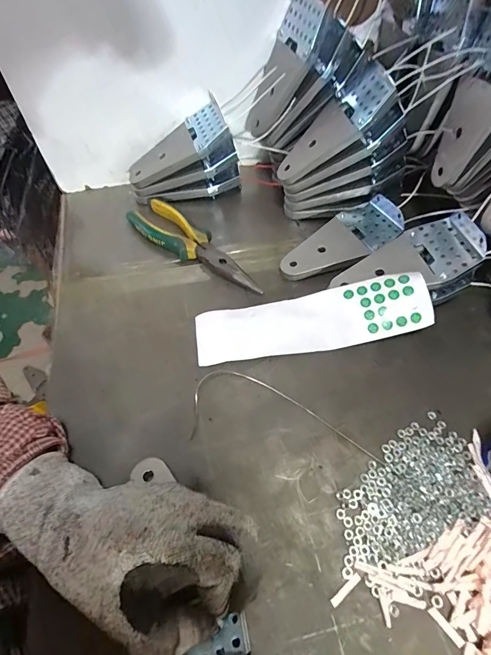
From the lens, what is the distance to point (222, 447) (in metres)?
0.303

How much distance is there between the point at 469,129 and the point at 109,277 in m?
0.384

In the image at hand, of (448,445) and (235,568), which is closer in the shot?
(235,568)

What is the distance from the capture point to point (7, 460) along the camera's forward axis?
237 millimetres

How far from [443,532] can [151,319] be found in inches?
12.10

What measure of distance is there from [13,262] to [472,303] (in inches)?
65.68

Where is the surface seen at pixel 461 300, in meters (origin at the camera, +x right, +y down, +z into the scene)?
(0.229, -0.028, 0.386)

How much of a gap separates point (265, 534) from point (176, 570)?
10.1 cm

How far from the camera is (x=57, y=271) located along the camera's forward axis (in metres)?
0.400

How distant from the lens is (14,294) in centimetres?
144.5

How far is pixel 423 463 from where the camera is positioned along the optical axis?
29.1cm

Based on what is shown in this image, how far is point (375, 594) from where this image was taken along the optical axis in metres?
0.247

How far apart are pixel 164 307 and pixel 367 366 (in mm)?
211

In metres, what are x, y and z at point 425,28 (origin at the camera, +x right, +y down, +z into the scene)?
(0.180, -0.298, 0.362)

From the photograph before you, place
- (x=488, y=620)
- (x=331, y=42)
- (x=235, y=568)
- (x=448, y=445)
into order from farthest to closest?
(x=331, y=42)
(x=448, y=445)
(x=488, y=620)
(x=235, y=568)

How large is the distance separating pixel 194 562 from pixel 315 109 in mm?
442

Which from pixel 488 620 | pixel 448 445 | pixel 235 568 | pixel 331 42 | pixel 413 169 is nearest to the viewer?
pixel 235 568

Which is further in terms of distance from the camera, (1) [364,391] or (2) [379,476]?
(1) [364,391]

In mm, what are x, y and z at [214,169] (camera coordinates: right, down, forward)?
(-37, -190, 437)

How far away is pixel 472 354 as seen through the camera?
34.3 centimetres

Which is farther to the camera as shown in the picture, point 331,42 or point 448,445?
point 331,42

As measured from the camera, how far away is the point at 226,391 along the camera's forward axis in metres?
0.328

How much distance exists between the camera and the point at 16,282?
1446 mm
